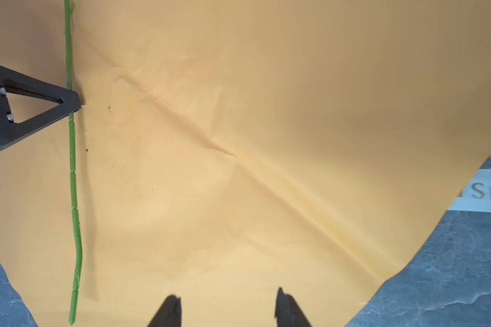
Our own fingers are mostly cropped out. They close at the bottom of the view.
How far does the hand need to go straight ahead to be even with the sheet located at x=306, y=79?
approximately 6 in

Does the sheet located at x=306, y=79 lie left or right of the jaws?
right

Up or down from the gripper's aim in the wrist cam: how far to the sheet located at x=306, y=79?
up 2 in

